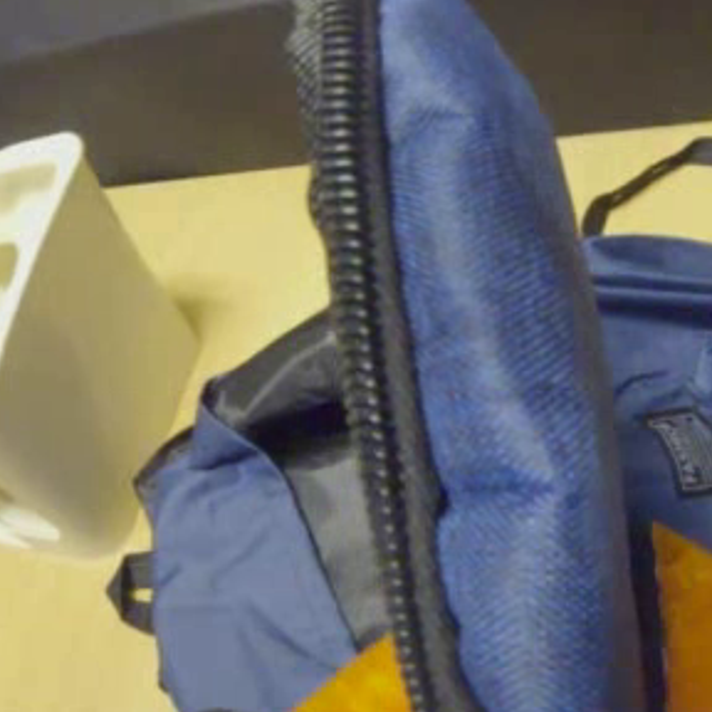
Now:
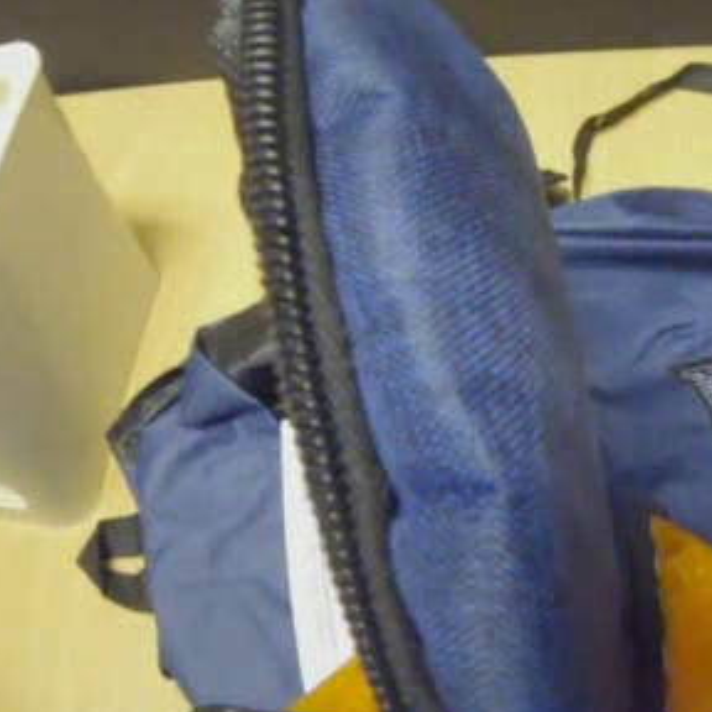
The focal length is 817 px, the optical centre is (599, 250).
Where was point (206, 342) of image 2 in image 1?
[212, 393]
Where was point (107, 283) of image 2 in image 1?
[149, 347]
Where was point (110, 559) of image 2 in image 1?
[131, 589]
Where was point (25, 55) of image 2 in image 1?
[70, 145]
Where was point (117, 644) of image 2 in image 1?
[129, 664]
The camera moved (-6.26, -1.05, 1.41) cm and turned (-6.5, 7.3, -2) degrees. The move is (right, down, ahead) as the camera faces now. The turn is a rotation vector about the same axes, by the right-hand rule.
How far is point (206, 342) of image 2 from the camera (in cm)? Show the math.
Same point in image 1: (212, 393)
Lens distortion: too large to triangulate
Depth ≈ 37.6 cm
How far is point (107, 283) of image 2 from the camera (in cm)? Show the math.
Same point in image 1: (149, 347)
Lens distortion: too large to triangulate
Depth ≈ 42.5 cm
